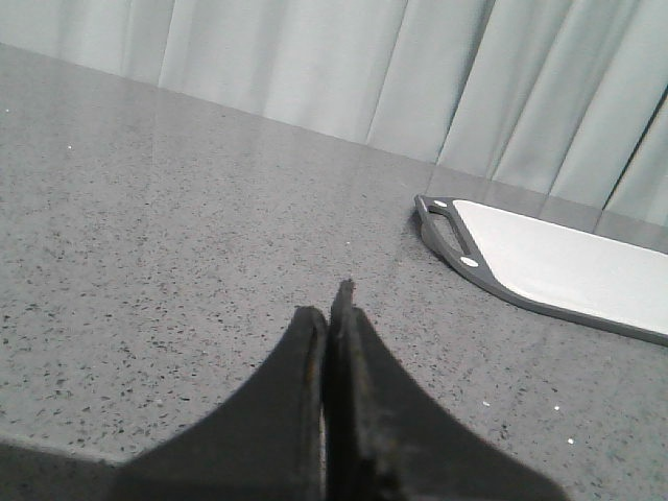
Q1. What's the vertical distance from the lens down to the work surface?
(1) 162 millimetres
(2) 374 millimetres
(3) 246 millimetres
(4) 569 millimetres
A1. (1)

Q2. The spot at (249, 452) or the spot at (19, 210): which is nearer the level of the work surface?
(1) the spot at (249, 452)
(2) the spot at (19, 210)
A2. (2)

